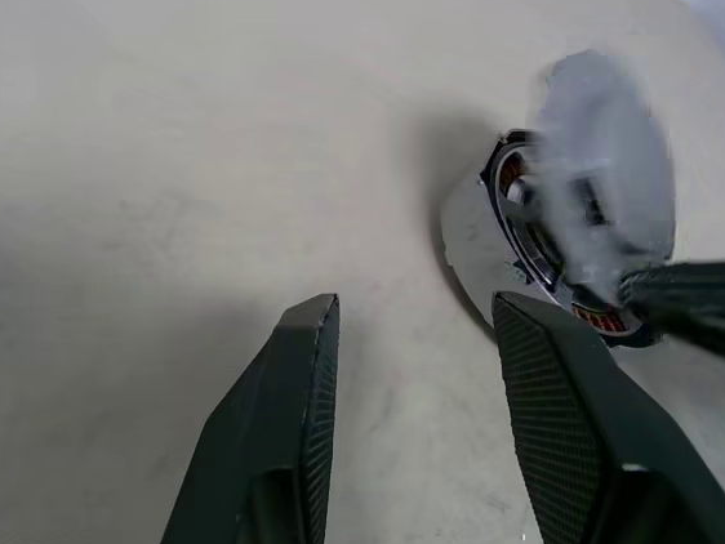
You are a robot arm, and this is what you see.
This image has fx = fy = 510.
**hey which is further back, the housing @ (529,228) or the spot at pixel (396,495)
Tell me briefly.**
That would be the housing @ (529,228).

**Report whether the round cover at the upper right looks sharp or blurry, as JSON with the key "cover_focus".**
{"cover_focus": "blurry"}

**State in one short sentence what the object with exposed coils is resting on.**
The object with exposed coils is resting on a pale, scuffed surface.

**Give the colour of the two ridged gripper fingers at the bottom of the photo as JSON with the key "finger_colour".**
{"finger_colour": "black"}

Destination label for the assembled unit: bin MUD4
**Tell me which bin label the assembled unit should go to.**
Bin MUD4

